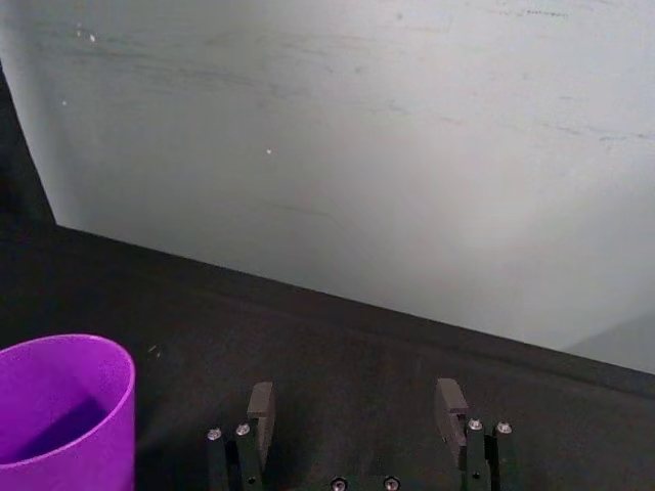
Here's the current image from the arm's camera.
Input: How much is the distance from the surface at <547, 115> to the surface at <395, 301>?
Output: Around 37.3 centimetres.
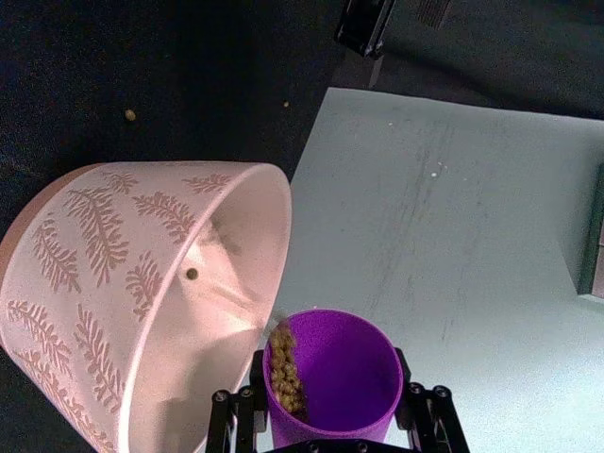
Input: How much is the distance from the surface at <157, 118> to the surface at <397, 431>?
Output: Around 64.7 centimetres.
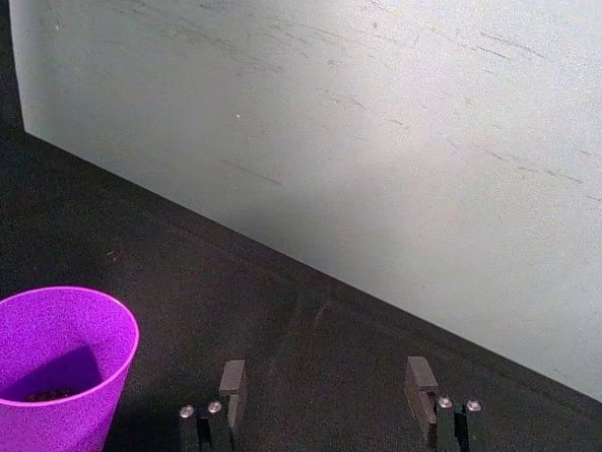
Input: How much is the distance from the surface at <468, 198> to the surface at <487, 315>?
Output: Around 22.5 centimetres.
